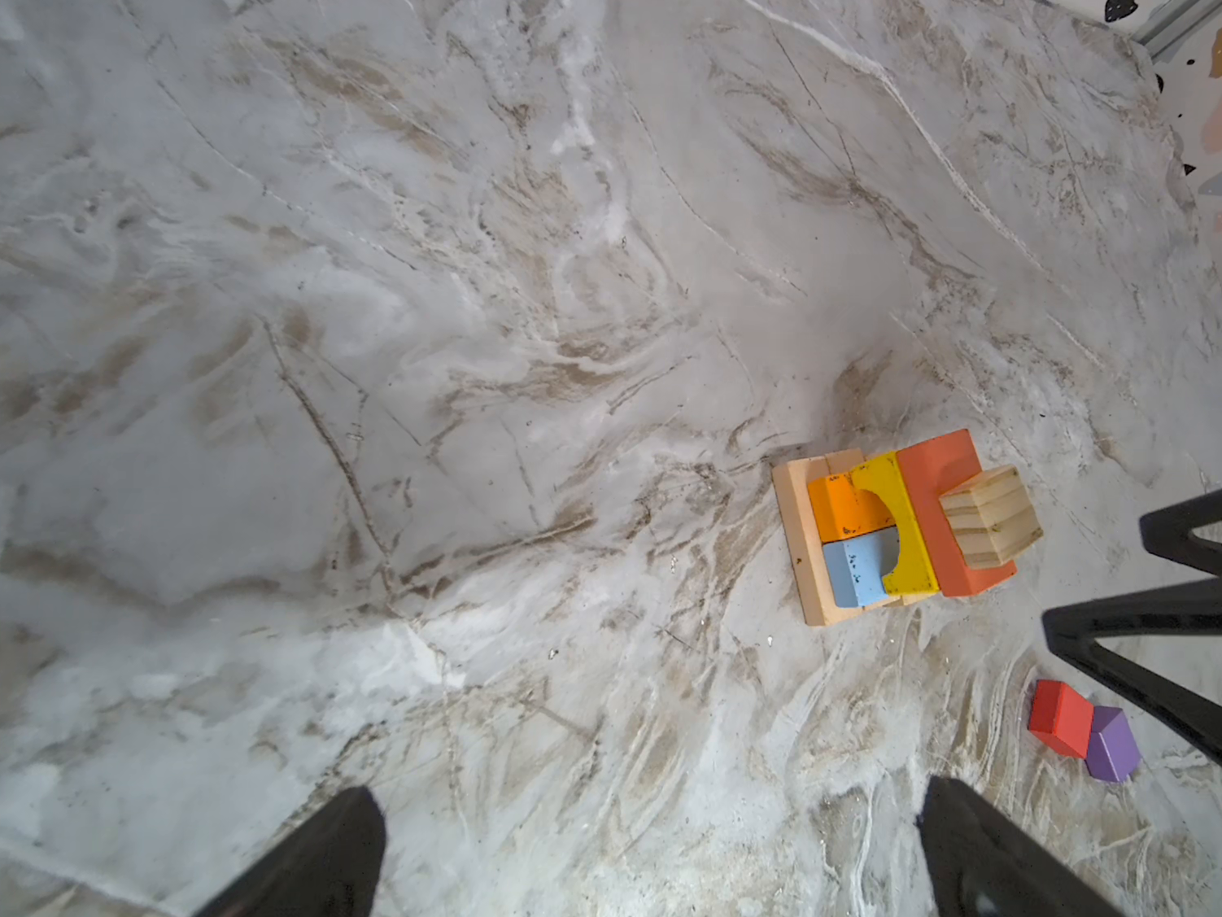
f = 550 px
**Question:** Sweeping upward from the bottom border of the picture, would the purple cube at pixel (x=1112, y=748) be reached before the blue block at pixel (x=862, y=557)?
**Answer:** Yes.

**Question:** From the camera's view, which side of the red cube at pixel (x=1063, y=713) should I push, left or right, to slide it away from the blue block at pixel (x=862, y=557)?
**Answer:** Left.

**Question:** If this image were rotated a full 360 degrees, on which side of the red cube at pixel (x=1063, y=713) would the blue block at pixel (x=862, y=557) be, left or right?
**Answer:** Left.

